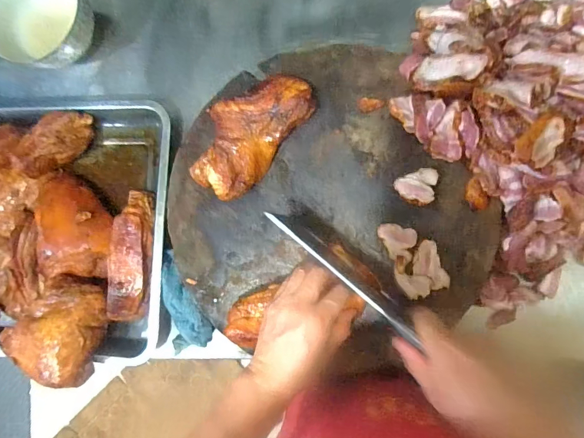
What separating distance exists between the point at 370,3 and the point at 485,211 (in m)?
0.367

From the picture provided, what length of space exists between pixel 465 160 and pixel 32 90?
0.673m

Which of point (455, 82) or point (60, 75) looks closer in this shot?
point (455, 82)

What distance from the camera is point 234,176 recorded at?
483 mm

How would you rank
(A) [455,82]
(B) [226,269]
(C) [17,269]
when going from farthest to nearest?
(C) [17,269] → (B) [226,269] → (A) [455,82]

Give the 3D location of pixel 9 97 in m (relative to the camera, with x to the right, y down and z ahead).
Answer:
(-0.478, -0.205, 0.647)

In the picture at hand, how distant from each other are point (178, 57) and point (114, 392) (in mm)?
1297

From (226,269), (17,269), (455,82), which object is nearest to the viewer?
(455,82)

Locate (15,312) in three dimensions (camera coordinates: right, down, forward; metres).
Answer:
(-0.438, 0.148, 0.608)

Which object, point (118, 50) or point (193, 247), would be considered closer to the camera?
point (193, 247)

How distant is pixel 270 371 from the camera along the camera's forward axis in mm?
394

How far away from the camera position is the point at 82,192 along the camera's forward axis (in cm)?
57.7

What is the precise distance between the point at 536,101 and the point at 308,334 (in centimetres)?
34.5

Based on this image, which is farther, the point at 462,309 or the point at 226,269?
the point at 226,269

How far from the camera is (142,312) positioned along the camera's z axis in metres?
0.576

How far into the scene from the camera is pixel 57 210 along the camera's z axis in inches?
22.37

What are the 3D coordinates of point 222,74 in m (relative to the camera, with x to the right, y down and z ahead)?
(-0.110, -0.227, 0.602)

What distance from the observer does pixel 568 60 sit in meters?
0.383

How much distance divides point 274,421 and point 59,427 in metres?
1.521

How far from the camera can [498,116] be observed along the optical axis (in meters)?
0.415

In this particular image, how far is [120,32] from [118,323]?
18.11 inches

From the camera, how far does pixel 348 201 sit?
19.36 inches

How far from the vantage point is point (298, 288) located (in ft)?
1.383
